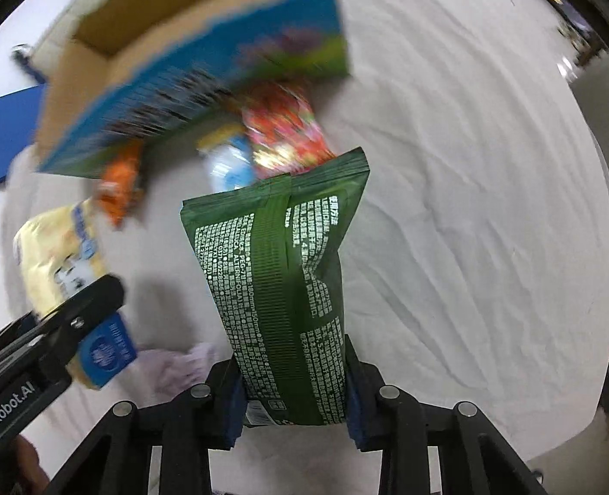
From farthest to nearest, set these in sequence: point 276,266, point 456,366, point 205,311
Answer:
point 205,311
point 456,366
point 276,266

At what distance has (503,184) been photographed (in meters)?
0.172

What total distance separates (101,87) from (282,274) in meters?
0.196

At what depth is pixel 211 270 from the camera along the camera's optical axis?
9.0 cm

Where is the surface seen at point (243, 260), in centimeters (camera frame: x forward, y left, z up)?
(8.7, 2.0, -0.4)

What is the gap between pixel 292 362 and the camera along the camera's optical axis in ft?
0.301

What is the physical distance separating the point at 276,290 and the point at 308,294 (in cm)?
1.1

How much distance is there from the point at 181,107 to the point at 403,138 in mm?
191

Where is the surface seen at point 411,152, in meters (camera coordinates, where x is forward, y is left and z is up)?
(0.189, -0.084, 0.075)

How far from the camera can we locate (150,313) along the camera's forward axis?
239 millimetres

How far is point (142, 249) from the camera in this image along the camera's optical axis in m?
0.241

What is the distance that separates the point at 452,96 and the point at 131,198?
0.317 metres

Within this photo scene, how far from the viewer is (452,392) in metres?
0.179

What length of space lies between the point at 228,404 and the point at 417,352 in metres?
0.160

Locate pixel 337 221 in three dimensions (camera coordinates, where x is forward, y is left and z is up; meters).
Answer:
(0.092, -0.011, 0.009)

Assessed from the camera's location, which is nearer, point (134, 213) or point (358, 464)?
point (358, 464)

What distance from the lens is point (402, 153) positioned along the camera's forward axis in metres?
0.190

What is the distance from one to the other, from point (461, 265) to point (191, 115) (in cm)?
26.8

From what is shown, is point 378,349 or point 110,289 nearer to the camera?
point 110,289

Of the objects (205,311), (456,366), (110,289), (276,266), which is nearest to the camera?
(276,266)

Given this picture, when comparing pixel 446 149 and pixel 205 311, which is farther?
pixel 205 311

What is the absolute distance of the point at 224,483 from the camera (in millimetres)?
228

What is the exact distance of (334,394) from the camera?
0.306ft
